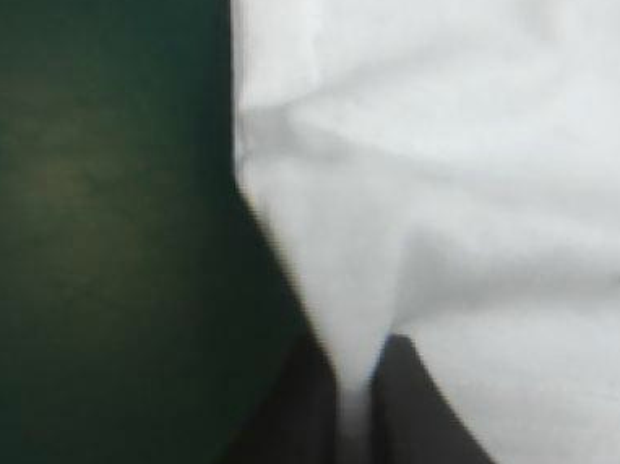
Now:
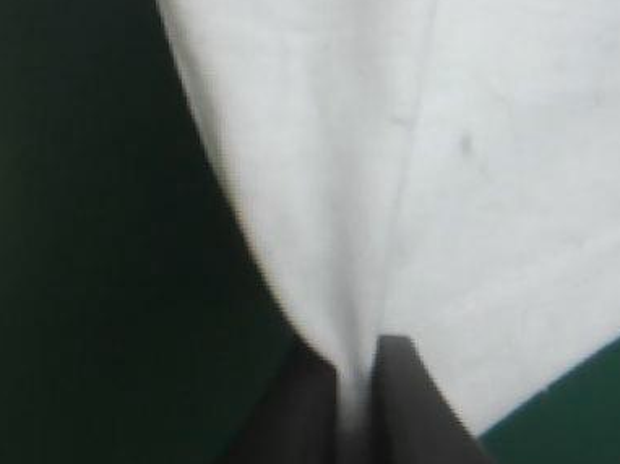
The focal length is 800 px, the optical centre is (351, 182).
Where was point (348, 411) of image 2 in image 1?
on the gripper
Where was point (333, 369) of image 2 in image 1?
on the gripper
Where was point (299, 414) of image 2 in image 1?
on the gripper
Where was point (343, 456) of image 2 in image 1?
on the gripper
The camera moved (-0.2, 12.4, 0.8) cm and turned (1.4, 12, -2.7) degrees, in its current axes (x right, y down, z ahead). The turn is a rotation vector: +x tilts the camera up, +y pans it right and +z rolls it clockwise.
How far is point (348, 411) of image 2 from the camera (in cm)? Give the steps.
In image 1: it moves with the camera, so can't triangulate
Estimated depth ≈ 10.2 cm
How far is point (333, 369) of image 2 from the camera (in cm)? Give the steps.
In image 1: it moves with the camera, so can't triangulate
Estimated depth ≈ 10.4 cm
